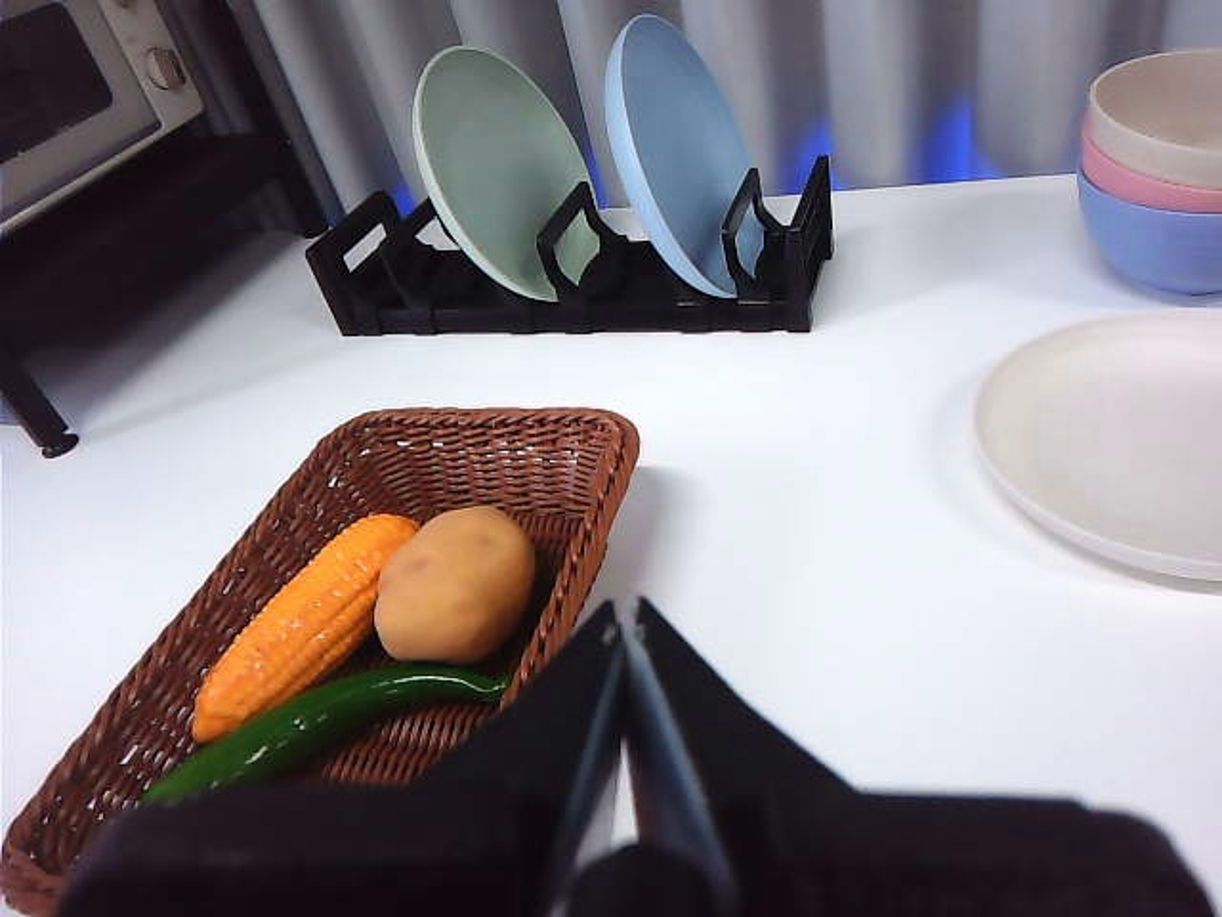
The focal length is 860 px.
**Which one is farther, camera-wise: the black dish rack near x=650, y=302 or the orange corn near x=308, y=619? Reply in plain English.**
Of the pair the black dish rack near x=650, y=302 and the orange corn near x=308, y=619, the one farther out is the black dish rack.

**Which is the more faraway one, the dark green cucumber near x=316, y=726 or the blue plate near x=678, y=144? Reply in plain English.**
For the dark green cucumber near x=316, y=726 versus the blue plate near x=678, y=144, the deeper object is the blue plate.

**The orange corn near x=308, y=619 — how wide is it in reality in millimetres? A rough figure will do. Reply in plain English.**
The real-world width of the orange corn near x=308, y=619 is close to 44 millimeters.

